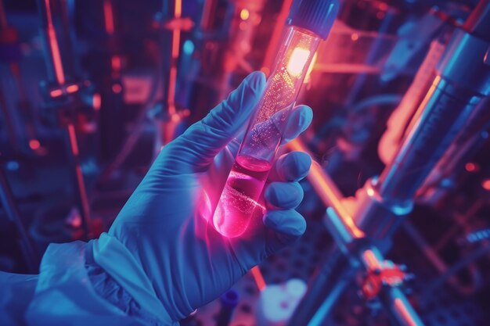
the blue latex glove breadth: 9 centimeters
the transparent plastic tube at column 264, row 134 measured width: 2 centimeters
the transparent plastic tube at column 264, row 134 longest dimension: 14 centimeters
